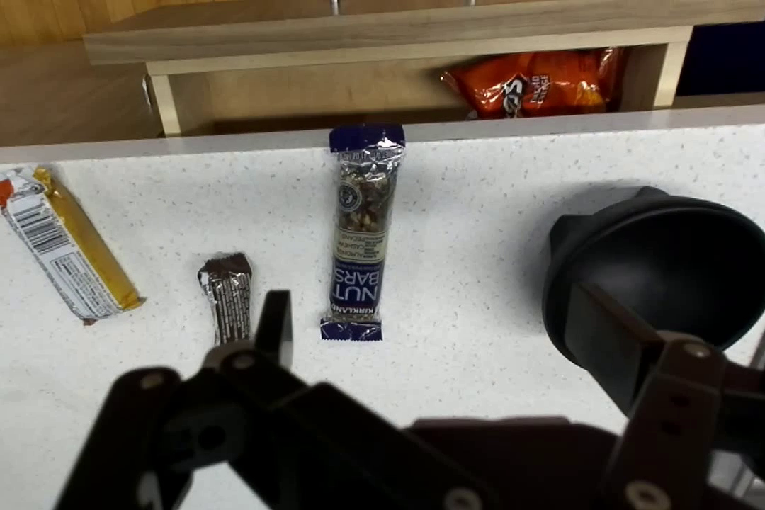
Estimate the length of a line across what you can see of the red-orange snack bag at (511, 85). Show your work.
Real size ≈ 12.7 cm
Edge pixels: (452, 88), (619, 80)
Size in the image = √((619 − 452)² + (88 − 80)²) = 167 px
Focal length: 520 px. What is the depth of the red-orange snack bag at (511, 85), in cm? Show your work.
Distance = focal length × real size / size in the image = 520 × 12.7 / 167 = 39.5 cm
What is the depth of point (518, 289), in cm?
37.1
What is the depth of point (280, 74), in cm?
45.3
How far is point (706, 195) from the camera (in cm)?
32.6
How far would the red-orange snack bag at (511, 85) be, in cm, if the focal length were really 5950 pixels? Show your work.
Distance = focal length × real size / size in the image = 5950 × 12.7 / 167 = 452.5 cm
